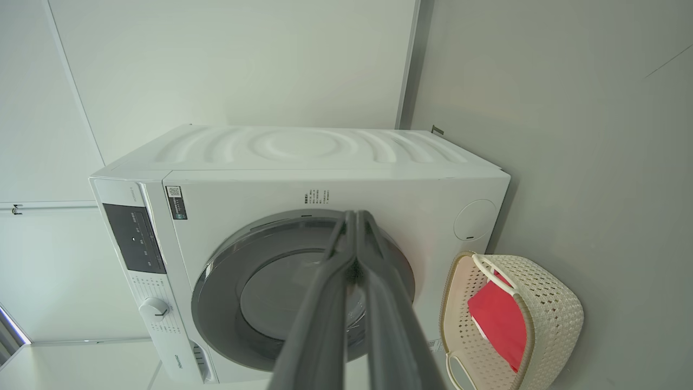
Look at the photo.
The depth at the spot at 535,214 is 41.8 centimeters.
Between the spot at 445,105 and the spot at 318,78, the distance is 38.8 centimeters.
By my estimate, the spot at 215,58 is 73.2 centimeters from the camera.
Seen from the camera, the spot at 445,105 lies at a depth of 62.6 centimeters.
The range from the camera to the spot at 547,190 is 40.1 centimeters.
The spot at 302,101 is at a depth of 82.5 centimeters.
The depth at the spot at 318,78 is 80.5 centimeters.
Along the camera's viewing axis, the spot at 233,90 is 78.0 centimeters out.
